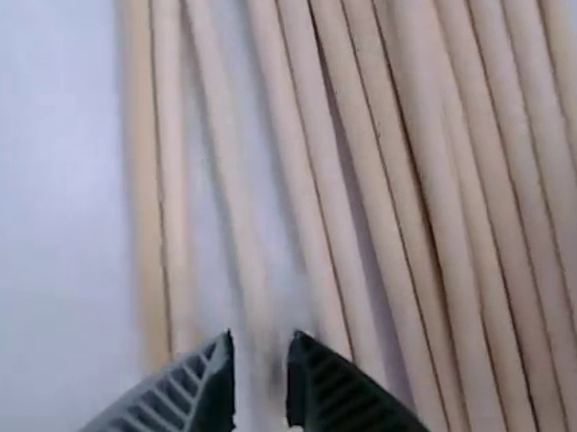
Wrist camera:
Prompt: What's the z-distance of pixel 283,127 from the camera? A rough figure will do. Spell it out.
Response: Thirteen centimetres.

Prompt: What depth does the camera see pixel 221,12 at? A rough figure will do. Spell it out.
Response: Thirteen centimetres.

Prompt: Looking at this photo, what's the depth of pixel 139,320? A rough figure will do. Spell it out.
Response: Fourteen centimetres.

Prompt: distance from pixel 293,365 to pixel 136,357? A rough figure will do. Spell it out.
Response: Four centimetres.

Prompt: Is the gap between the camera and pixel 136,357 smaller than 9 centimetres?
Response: No.

